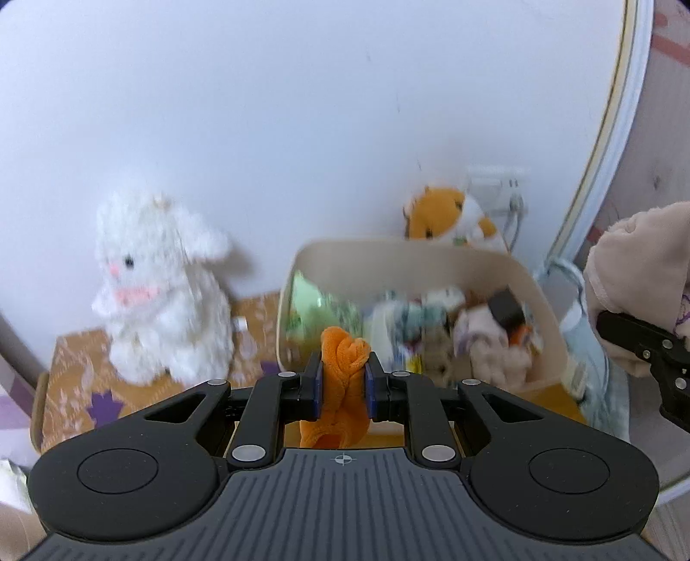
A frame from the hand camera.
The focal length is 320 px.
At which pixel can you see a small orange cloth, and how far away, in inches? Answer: (344, 371), 5.1 in
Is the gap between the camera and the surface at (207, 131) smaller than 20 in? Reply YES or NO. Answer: YES
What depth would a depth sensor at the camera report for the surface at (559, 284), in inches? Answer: 21.5 in
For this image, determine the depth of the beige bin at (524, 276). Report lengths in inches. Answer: 15.0 in
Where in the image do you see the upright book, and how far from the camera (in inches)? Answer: Not visible
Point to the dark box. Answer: (507, 304)
